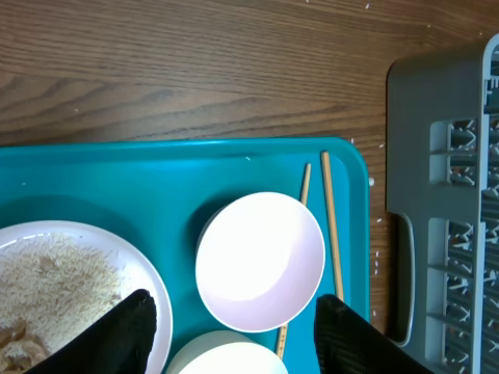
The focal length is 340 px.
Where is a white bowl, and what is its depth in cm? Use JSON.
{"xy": [261, 244], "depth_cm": 32.9}
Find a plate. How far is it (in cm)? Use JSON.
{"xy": [90, 237], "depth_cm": 27.2}
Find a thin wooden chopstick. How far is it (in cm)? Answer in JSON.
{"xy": [282, 337], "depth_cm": 34.5}
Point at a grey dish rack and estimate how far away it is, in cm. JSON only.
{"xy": [478, 95], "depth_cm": 28.8}
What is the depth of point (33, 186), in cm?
26.3
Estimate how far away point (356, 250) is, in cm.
36.8
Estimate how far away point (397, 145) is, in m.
0.368
